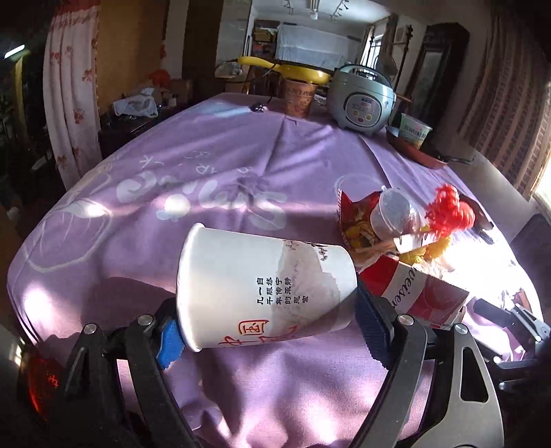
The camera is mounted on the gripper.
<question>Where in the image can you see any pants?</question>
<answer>Can't see any pants.</answer>
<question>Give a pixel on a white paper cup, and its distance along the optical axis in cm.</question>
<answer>261,286, 8.6 centimeters</answer>
